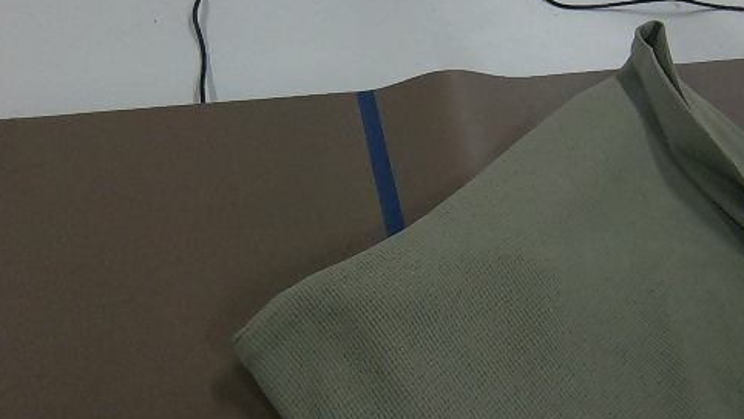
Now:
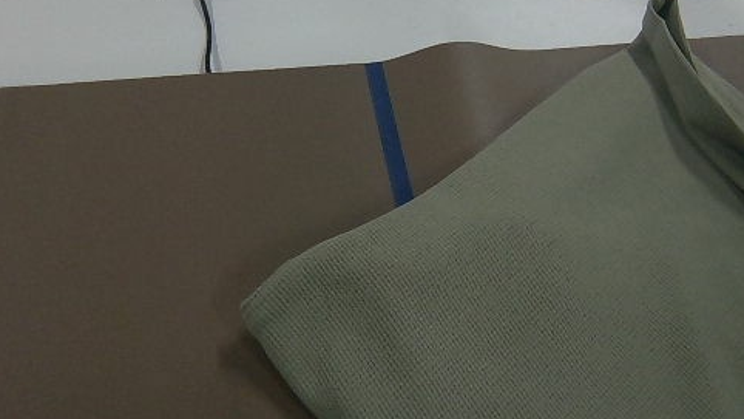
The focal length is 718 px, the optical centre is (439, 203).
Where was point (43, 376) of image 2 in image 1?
[38, 410]
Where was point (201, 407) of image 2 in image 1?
out of view
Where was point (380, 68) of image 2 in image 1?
[372, 97]
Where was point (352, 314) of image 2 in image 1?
[344, 345]
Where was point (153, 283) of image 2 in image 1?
[147, 316]
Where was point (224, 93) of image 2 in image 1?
[217, 123]
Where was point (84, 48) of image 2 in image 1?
[79, 75]
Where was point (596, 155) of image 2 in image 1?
[585, 182]
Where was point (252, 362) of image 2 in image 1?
[244, 394]
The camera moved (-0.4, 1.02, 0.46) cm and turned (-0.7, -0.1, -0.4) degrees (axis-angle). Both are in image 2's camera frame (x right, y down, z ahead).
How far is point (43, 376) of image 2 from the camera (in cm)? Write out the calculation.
In image 1: (38, 410)
Lens distortion: small
Corrected for the turn = (38, 410) rotated by (0.7, 0.1, 0.4) degrees = (40, 398)
Disparity in y = 398 - 376 = 22 px
Pixels from centre = 398 - 203 = 195 px
Depth = (focal length * move down - pixels from centre * move ahead) / disparity = (718 * 1.02 - 195 * 0.46) / 22 = (732.36 - 89.7) / 22 = 642.66 / 22 = 29.2 cm
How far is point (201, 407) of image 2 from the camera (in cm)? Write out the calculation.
In image 1: out of view, so can't triangulate
Depth by eye: about 29.8 cm
